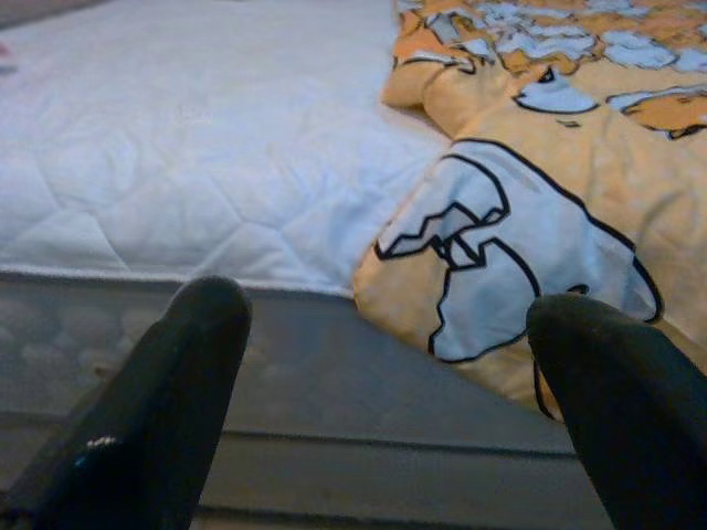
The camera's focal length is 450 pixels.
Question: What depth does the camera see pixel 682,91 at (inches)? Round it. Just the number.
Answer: 23

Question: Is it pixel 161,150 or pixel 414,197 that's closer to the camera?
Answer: pixel 414,197

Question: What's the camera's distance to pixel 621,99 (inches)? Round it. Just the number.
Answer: 22

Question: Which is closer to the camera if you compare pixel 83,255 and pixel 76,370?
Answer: pixel 83,255

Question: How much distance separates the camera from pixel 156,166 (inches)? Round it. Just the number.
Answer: 18

